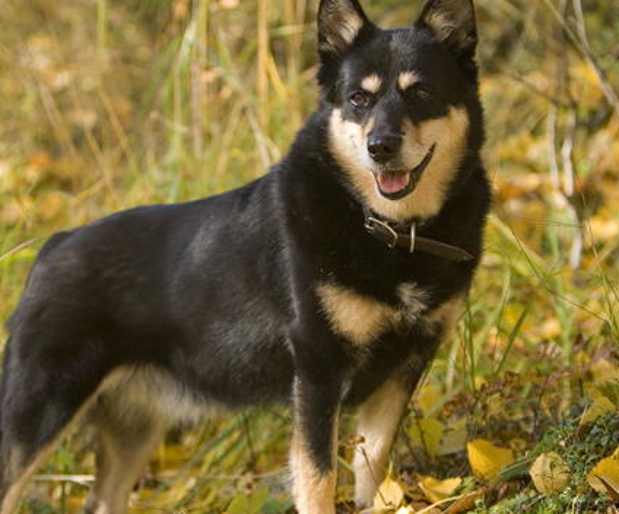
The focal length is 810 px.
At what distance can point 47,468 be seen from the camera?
375 centimetres

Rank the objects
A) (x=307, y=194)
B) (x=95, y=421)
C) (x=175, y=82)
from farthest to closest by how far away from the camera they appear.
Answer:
(x=175, y=82)
(x=95, y=421)
(x=307, y=194)

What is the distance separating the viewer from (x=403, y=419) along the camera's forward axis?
310 cm

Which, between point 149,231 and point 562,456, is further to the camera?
point 149,231

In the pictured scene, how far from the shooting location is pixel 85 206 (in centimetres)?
488

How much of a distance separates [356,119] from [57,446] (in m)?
1.71

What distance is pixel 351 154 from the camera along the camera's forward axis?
9.18 ft

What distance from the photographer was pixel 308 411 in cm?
266

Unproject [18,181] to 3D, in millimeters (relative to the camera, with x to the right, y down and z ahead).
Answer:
(-2244, -581, 6131)

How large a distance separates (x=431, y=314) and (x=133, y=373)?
123cm

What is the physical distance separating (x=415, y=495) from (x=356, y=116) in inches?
52.9

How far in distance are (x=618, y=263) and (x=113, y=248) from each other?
301 centimetres

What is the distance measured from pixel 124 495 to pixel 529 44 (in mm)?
5049

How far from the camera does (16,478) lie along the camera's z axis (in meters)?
3.00

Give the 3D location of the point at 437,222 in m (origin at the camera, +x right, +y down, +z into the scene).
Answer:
(0.45, -0.12, 2.88)

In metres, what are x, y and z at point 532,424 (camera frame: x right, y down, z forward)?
(0.81, 0.61, 2.97)

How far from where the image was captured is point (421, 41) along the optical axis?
2.88 metres

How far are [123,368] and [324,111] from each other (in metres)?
1.27

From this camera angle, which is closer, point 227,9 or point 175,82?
point 175,82

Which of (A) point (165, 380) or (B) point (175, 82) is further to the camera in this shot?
(B) point (175, 82)

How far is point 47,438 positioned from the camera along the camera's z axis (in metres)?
3.04

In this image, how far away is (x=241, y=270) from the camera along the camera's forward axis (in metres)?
2.98

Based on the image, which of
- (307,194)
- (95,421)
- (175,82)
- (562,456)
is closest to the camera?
(562,456)
